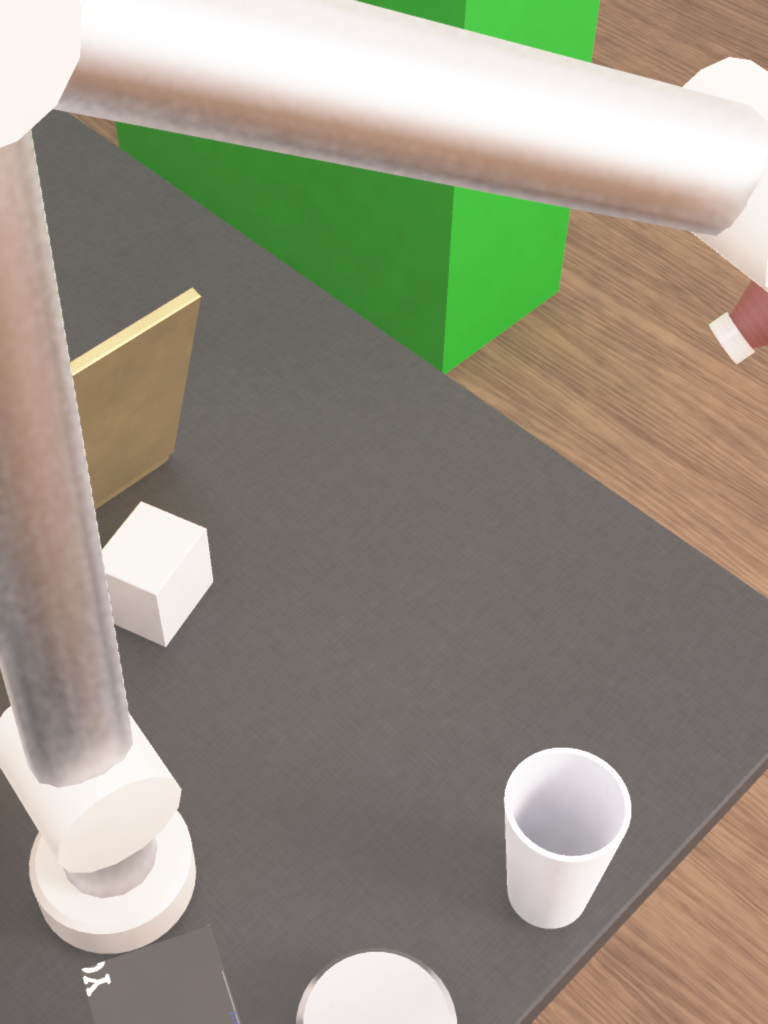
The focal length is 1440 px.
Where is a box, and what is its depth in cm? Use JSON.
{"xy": [156, 572], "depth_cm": 91.0}
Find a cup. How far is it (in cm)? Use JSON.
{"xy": [565, 823], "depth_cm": 82.4}
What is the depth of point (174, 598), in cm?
92.8
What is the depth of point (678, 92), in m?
0.546
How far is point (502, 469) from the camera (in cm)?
104.8
